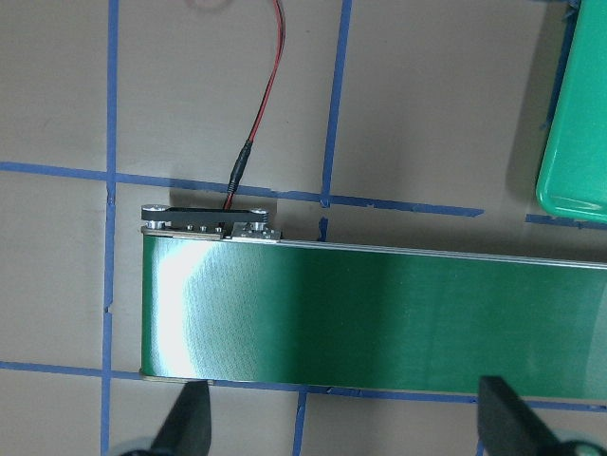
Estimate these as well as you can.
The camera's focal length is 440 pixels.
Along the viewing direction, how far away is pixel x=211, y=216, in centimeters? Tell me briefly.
The estimated depth of pixel x=211, y=216 from the camera is 44.3 cm.
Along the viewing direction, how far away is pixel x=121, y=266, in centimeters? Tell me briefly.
The estimated depth of pixel x=121, y=266 from the camera is 50.7 cm.
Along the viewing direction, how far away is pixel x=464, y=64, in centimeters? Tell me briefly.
The estimated depth of pixel x=464, y=64 from the camera is 47.9 cm.
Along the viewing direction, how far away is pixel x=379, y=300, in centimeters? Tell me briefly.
The estimated depth of pixel x=379, y=300 from the camera is 44.9 cm.
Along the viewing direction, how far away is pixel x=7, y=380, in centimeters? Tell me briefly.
The estimated depth of pixel x=7, y=380 from the camera is 52.9 cm.
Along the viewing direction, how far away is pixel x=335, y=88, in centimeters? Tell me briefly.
The estimated depth of pixel x=335, y=88 from the camera is 47.9 cm.
